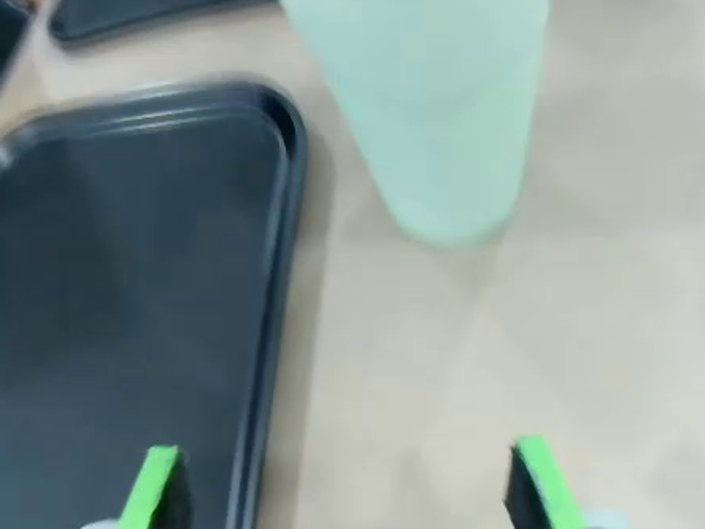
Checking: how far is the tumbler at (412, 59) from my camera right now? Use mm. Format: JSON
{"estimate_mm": 148}
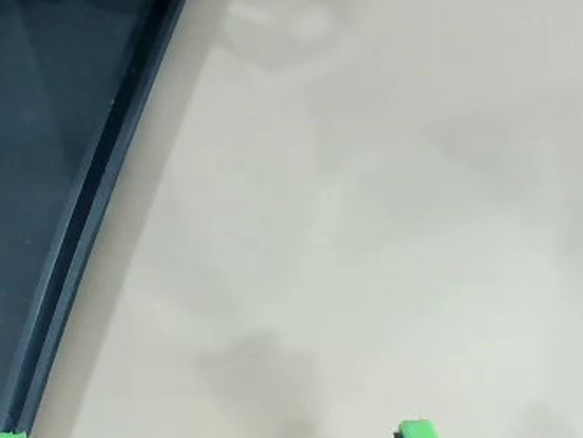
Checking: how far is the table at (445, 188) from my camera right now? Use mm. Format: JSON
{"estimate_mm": 230}
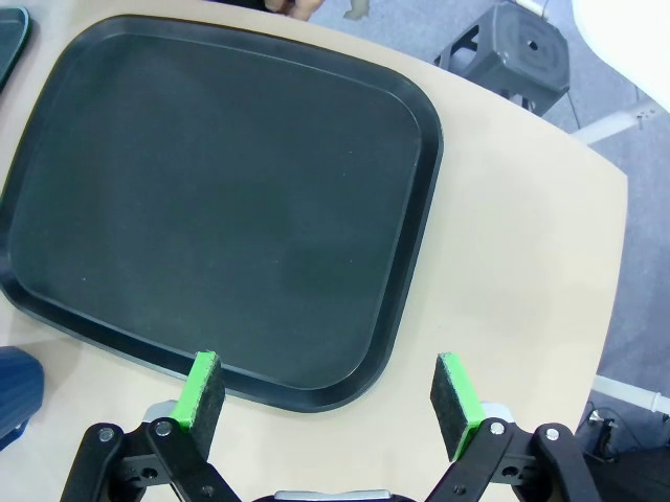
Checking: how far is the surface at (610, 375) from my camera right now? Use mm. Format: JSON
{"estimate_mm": 1220}
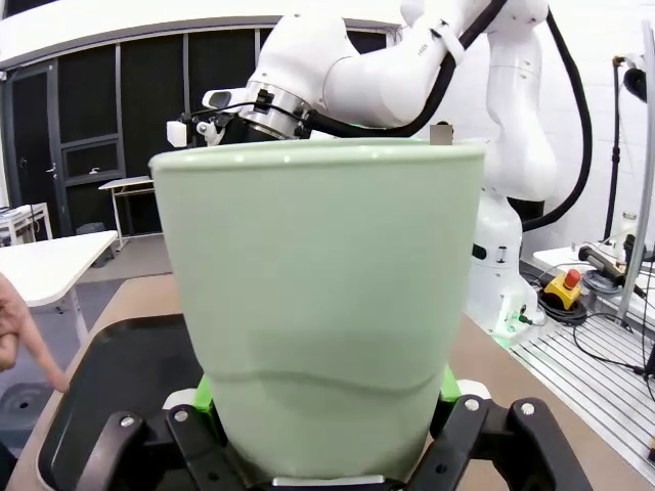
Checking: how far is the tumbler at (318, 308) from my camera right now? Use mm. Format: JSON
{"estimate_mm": 67}
